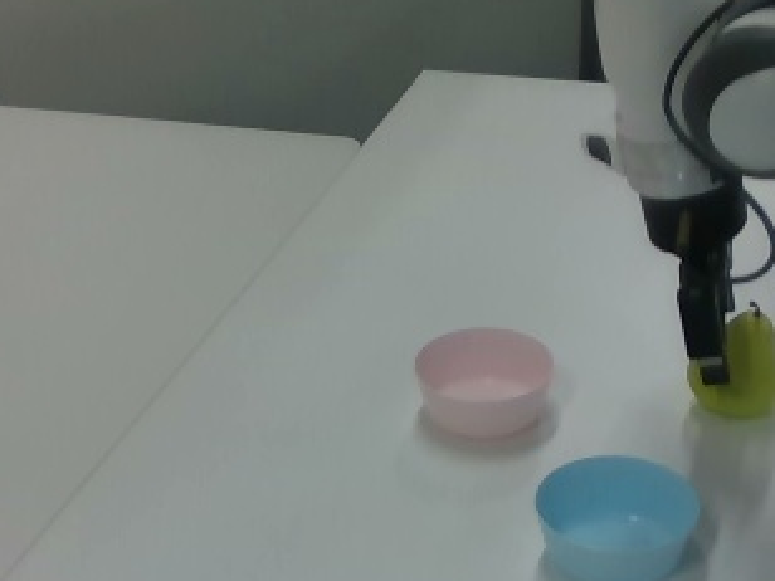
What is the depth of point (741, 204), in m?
1.13
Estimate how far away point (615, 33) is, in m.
1.04
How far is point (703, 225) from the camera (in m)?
1.12
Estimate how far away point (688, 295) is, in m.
1.13
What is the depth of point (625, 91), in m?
1.07
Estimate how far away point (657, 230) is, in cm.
114.5
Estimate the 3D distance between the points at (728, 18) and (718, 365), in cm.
29.0
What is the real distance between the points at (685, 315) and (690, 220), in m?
0.07
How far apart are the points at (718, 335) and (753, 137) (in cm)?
22.0
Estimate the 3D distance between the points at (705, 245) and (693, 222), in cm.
2.2
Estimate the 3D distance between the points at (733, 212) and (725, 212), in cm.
0.8
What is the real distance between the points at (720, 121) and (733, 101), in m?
0.02
